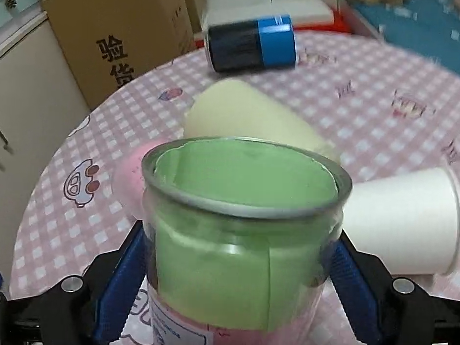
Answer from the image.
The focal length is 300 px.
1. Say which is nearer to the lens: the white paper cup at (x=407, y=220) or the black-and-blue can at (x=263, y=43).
the white paper cup
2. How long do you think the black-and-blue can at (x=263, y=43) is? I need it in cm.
about 10.7 cm
